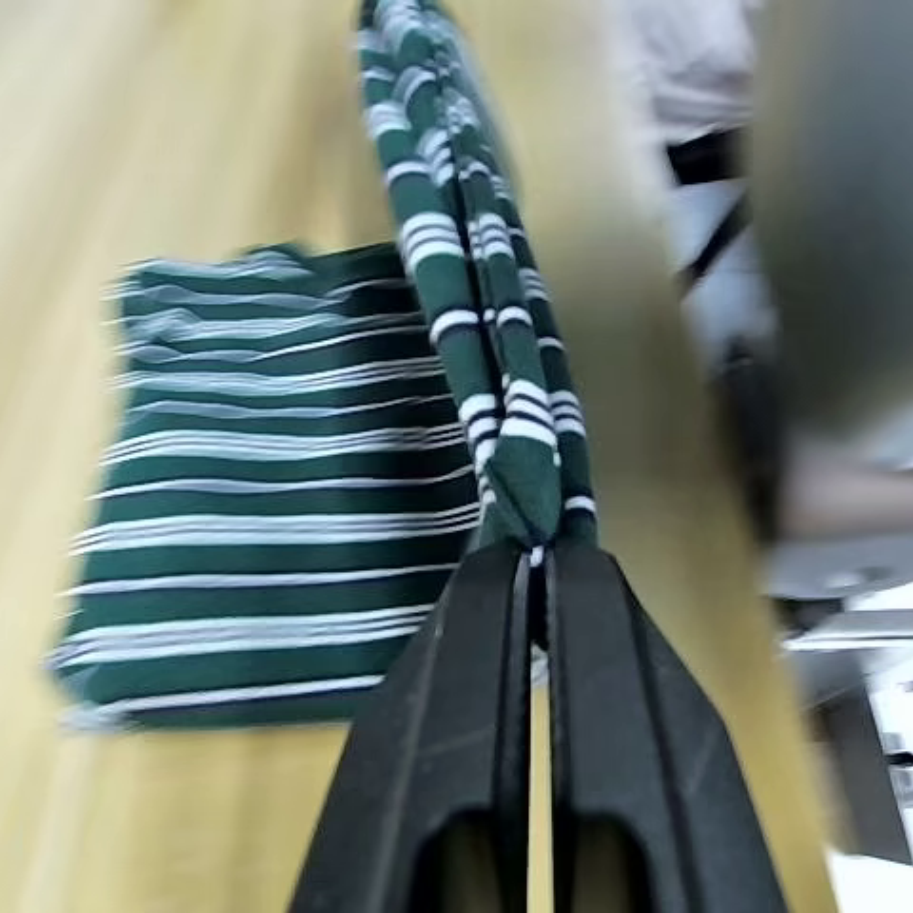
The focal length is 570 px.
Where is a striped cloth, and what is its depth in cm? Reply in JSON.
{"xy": [482, 293], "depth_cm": 11.5}
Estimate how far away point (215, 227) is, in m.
0.30
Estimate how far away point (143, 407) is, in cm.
23.4
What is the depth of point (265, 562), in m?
0.19
